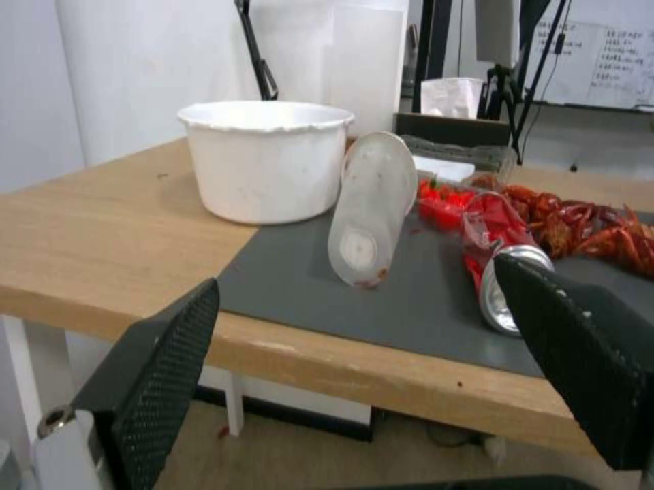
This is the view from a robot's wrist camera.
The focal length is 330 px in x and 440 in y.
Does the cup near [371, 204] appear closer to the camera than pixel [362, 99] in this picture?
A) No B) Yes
B

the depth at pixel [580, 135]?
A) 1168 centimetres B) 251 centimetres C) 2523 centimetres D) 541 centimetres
B

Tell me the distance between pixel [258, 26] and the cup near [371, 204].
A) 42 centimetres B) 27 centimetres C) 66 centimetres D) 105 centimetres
C

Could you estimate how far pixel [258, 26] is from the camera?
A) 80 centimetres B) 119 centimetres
A

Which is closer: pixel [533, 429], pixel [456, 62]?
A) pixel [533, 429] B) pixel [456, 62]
A

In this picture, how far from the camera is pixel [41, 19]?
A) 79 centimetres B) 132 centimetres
A

